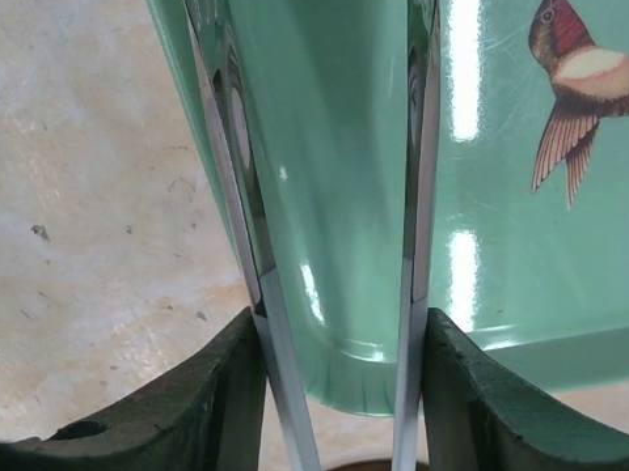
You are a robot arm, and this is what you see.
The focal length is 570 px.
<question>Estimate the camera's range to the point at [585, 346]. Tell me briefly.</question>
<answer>In camera coordinates, the point at [585, 346] has a depth of 20.4 cm.</answer>
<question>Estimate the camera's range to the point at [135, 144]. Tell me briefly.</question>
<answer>In camera coordinates, the point at [135, 144] has a depth of 15.6 cm.</answer>
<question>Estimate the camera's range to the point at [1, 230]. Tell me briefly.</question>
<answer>In camera coordinates, the point at [1, 230] has a depth of 17.3 cm.</answer>
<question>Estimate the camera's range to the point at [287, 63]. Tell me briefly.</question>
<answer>In camera coordinates, the point at [287, 63] has a depth of 13.9 cm.</answer>
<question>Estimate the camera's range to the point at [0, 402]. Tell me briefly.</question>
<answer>In camera coordinates, the point at [0, 402] has a depth of 22.3 cm.</answer>
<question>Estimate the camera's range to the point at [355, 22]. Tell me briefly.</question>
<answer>In camera coordinates, the point at [355, 22] has a depth of 13.3 cm.</answer>
